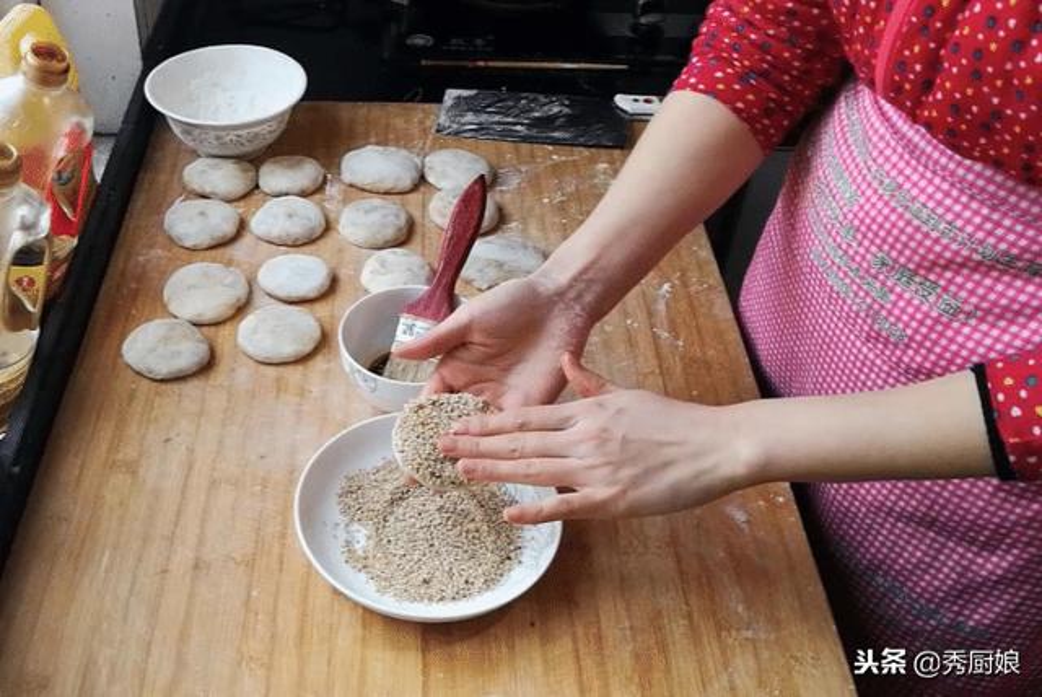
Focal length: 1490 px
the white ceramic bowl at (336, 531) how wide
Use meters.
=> approx. 0.19 metres
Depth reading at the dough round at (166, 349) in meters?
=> approx. 1.22 metres
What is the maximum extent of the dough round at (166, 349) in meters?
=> approx. 0.07 metres
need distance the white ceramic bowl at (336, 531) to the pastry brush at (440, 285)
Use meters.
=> approx. 0.23 metres
